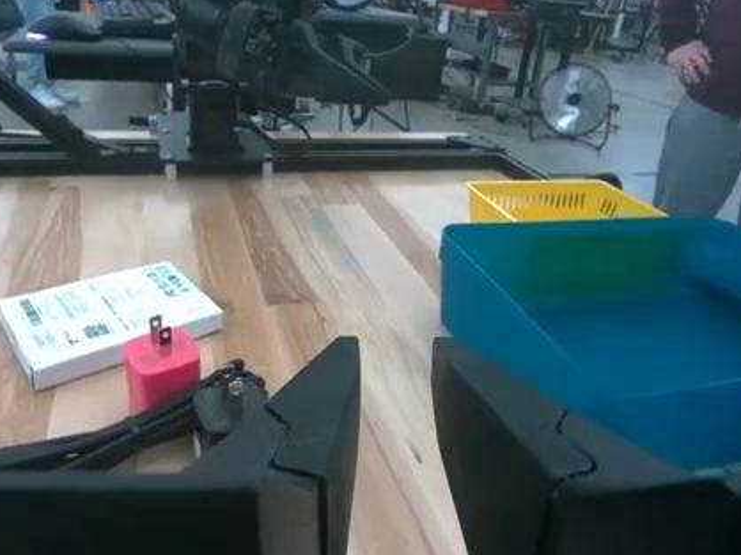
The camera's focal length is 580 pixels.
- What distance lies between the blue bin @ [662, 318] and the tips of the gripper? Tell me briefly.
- The blue bin @ [662, 318] sits 16.3 in from the gripper's fingertips.
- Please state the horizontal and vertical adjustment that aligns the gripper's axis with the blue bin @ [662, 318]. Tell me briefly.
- Go 9.3 in to the right and 5.7 in down.
